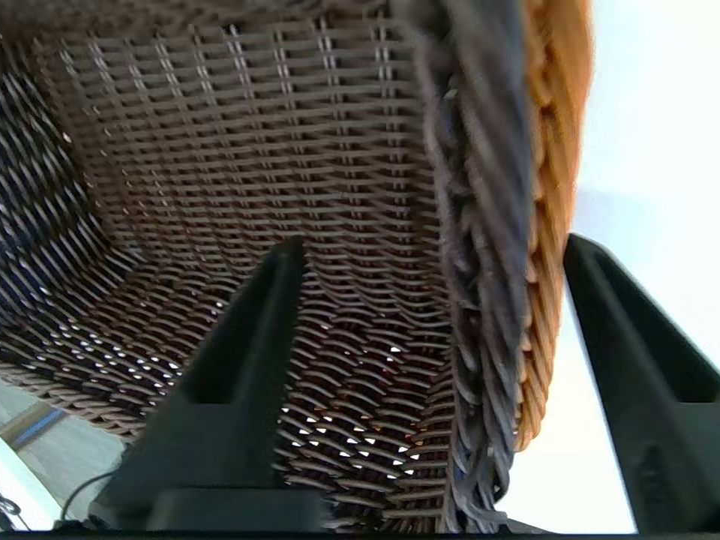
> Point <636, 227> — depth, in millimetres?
Around 232 millimetres.
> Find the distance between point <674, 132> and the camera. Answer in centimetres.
Around 20.8 centimetres.
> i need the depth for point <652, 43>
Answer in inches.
Around 7.8 inches.
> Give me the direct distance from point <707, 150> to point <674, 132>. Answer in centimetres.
Around 1.6 centimetres.
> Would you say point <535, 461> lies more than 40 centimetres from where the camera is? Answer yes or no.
No.
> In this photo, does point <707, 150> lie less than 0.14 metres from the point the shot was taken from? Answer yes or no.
No.
